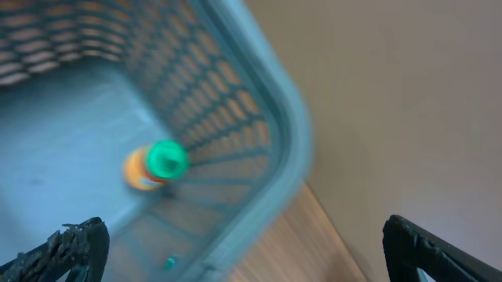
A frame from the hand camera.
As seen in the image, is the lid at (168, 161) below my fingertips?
No.
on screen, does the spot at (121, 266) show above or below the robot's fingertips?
In the shot, the spot at (121, 266) is below the robot's fingertips.
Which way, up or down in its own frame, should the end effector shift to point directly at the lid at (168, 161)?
You'd move down.
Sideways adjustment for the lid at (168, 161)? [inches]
Just about 4.0 in left.
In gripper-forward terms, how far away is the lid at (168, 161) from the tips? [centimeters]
The lid at (168, 161) is 19.7 cm ahead.
